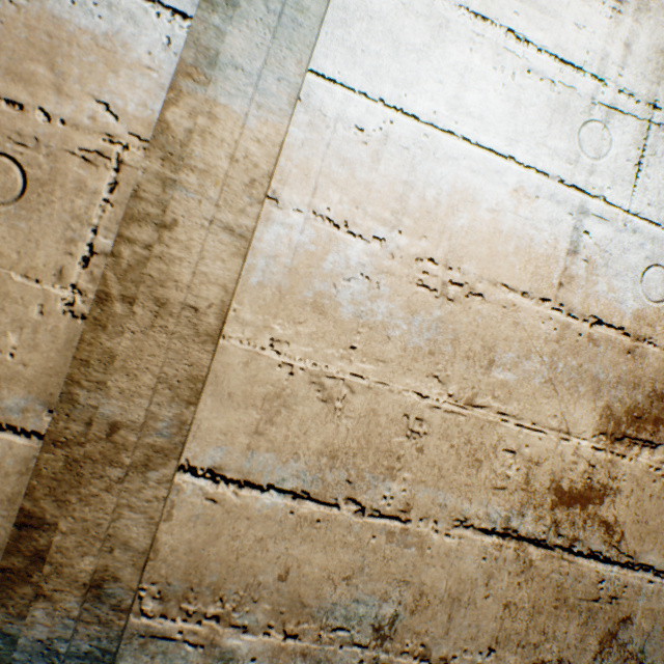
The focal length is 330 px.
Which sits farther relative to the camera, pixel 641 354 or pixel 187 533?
pixel 641 354

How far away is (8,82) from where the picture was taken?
0.70m

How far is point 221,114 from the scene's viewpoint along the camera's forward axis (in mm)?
712

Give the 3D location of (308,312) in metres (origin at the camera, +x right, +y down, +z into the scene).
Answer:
(-0.06, -0.05, 0.80)

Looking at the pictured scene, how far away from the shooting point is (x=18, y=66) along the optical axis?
70cm

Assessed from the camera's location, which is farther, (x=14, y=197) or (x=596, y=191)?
(x=596, y=191)

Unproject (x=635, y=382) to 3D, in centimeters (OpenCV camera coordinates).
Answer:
(88, 15, 96)

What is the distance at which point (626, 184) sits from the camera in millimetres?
962

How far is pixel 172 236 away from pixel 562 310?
39.7 inches

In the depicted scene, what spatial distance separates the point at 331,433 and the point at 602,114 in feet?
3.85

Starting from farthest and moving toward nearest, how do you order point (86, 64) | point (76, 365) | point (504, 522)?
point (504, 522)
point (86, 64)
point (76, 365)

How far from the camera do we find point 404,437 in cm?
84

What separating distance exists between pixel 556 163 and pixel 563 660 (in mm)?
1368

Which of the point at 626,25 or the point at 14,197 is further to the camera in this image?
the point at 626,25

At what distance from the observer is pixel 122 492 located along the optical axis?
69 centimetres

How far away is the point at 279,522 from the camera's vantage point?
30.8 inches

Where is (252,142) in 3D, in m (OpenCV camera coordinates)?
(-0.18, -0.43, 0.75)

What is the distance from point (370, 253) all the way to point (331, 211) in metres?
0.14

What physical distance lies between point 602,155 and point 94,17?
1.33m

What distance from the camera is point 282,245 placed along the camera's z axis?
2.60 feet

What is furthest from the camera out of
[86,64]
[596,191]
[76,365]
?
[596,191]

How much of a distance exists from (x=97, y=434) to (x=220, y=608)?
49 centimetres

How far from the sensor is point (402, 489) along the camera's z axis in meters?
0.83
